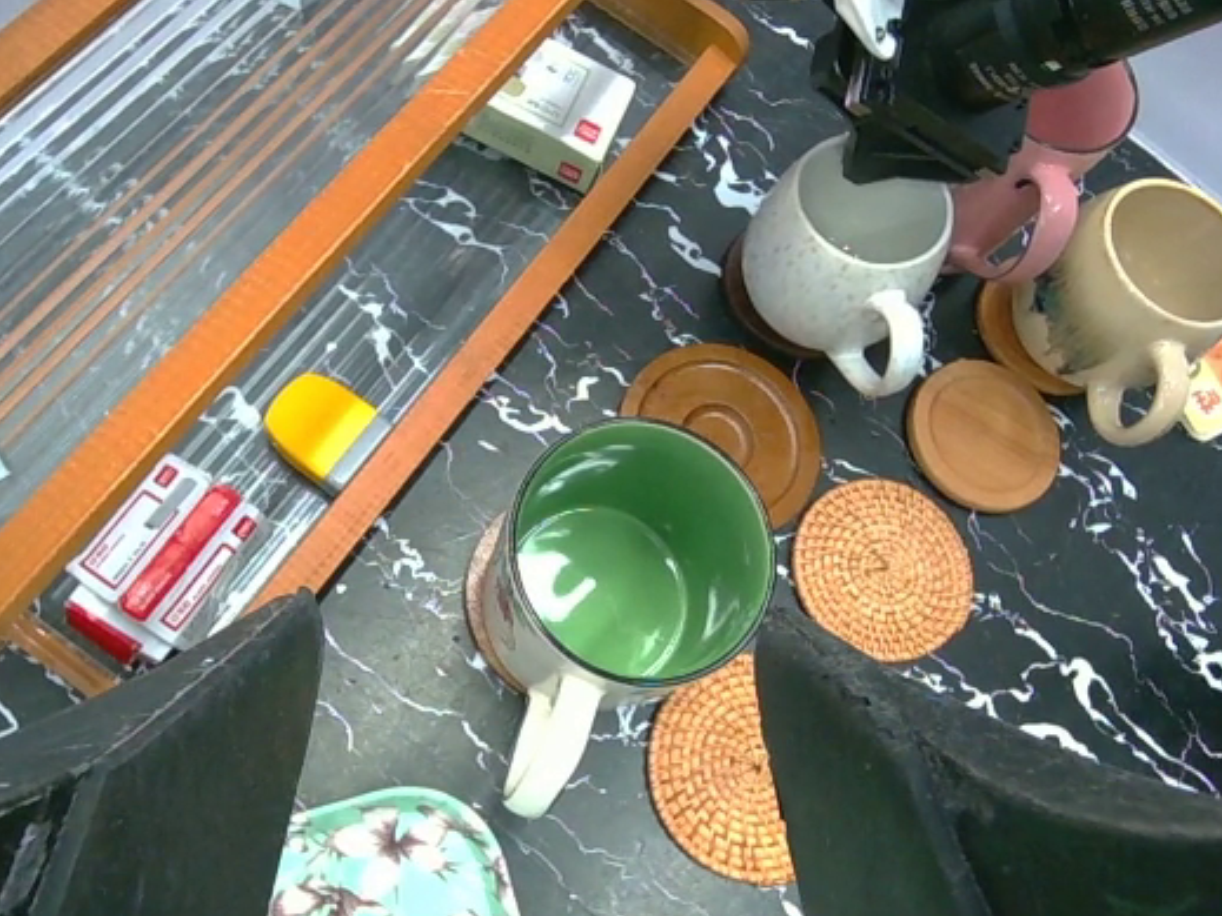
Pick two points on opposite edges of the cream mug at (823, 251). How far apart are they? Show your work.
Actual size ≈ 8.9 cm
Endpoints: (754, 217), (922, 299)
Size in the image = √((922 - 754)² + (299 - 217)²) = 187 px
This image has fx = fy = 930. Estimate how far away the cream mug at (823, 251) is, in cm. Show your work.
Distance = focal length × actual size / size in the image = 930 × 8.9 / 187 = 44.3 cm
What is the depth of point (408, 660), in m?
0.434
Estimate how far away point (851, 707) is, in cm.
10.2
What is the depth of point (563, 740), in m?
0.329
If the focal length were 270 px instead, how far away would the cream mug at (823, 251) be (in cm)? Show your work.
Distance = focal length × actual size / size in the image = 270 × 8.9 / 187 = 12.9 cm
